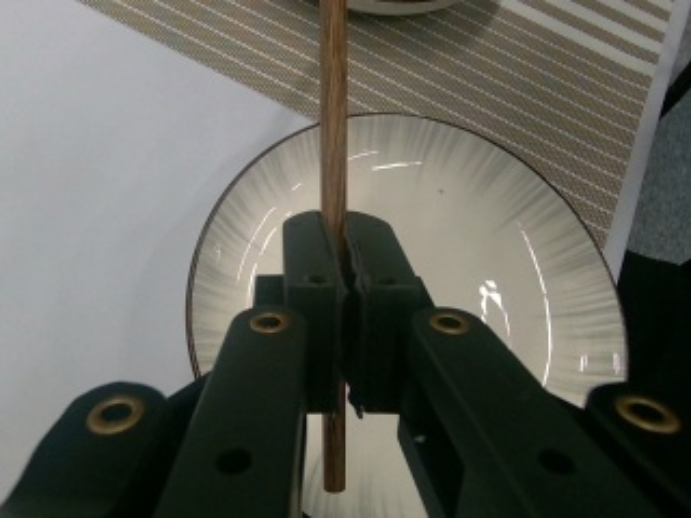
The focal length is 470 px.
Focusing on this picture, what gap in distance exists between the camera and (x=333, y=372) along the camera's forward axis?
3.32 inches

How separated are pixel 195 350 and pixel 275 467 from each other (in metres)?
0.127

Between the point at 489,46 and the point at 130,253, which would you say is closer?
the point at 130,253

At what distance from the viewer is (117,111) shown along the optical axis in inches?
9.40

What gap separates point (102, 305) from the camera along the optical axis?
204 mm

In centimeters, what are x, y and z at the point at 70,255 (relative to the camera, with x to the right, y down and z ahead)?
(-13.0, -0.2, 20.8)

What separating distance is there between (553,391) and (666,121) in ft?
4.394

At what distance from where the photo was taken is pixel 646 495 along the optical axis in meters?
0.057

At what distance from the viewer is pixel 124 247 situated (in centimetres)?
21.5

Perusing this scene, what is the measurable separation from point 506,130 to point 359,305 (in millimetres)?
233

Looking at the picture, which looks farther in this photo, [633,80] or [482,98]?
[633,80]

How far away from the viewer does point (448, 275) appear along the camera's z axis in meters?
0.232

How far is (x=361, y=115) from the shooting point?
21.9 centimetres

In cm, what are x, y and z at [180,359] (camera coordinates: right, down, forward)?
(-7.4, 4.5, 20.3)

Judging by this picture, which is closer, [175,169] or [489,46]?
[175,169]

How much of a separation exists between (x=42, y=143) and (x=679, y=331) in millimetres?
426

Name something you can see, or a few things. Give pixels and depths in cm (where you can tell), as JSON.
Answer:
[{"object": "striped mat", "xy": [538, 74], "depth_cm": 30.4}, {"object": "chopstick", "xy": [335, 130]}, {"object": "plate", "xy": [495, 260], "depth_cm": 23.5}]

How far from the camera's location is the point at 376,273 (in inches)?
3.50
